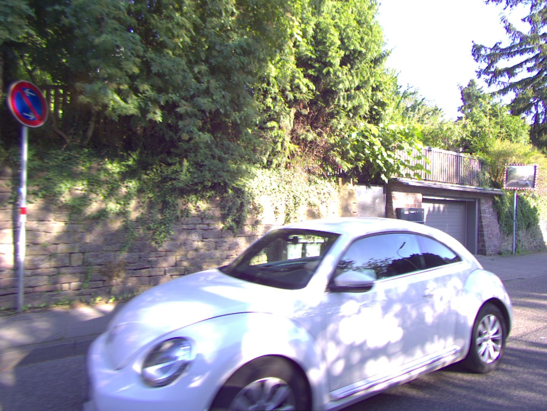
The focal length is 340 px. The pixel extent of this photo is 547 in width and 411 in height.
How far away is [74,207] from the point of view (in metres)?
5.32

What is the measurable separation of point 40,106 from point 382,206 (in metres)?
8.31

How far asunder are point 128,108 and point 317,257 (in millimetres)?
3295

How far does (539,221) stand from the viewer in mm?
15344

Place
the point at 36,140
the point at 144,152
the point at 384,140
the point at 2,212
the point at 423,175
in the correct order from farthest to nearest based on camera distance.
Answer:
the point at 423,175 > the point at 384,140 > the point at 144,152 > the point at 36,140 > the point at 2,212

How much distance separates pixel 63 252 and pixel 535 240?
17891 millimetres

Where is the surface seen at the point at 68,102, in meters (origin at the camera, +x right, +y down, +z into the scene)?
(-3.34, -1.60, 5.57)

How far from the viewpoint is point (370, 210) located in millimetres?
9581

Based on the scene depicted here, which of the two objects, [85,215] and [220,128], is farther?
[220,128]

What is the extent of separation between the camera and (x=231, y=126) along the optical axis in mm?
6436

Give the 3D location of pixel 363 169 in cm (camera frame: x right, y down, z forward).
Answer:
(252, -98, 941)

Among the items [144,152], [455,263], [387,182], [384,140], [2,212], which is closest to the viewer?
[455,263]

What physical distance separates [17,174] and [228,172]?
323 cm

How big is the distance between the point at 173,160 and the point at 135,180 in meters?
0.71

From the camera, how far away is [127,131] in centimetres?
622

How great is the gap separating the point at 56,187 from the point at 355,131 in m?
5.87

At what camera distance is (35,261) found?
4.95 meters

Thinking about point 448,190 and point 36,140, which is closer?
point 36,140

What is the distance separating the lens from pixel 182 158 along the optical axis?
19.4 feet

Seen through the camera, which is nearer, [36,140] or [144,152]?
[36,140]

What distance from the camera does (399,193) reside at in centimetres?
1000

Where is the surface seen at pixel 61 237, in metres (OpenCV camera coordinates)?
(-3.22, 0.47, 5.15)

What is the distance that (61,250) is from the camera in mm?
5148
